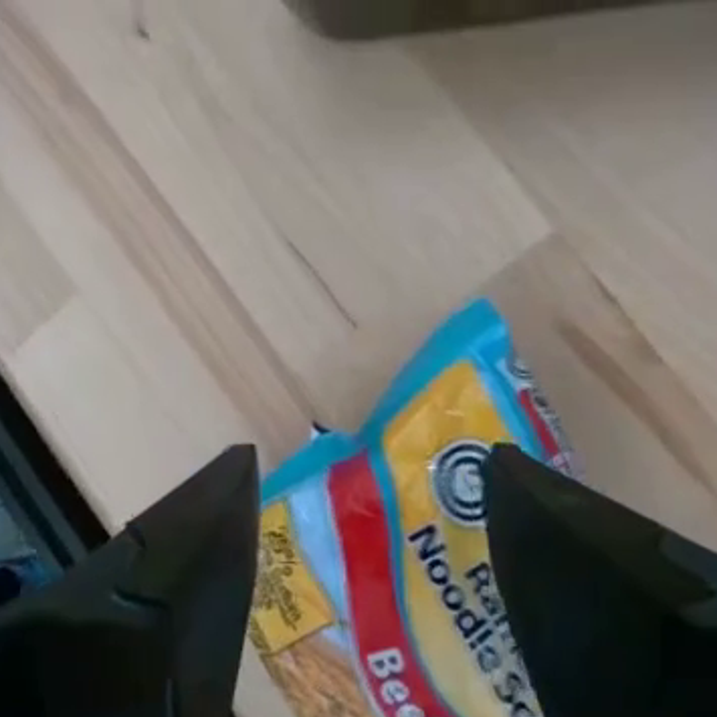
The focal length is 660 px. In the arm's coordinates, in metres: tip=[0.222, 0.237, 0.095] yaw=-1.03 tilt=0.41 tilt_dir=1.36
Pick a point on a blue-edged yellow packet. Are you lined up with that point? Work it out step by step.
Blue-edged yellow packet: pixel (382, 639)
Where the gripper would land: (443, 409)
Offset right in the image ≈ -0.012 m
Offset up in the image ≈ -0.059 m
Image right, in the arm's axes = (cos(yaw), sin(yaw)) = (cos(-1.03), sin(-1.03)) = (0.515, -0.857)
Image up, in the arm's axes = (-sin(yaw), cos(yaw)) = (0.857, 0.515)
Move = offset right × image right + offset up × image up = -0.012 × (0.515, -0.857) + (-0.059) × (0.857, 0.515) = (-0.057, -0.020) m
Goal = tip + move = (0.222, 0.237) + (-0.057, -0.020) = (0.165, 0.217) m
Length of the move = √((-0.057)² + (-0.020)²) = 0.060 m
Lined up (within 0.02 m)? 0.060 ≥ 0.02, so no
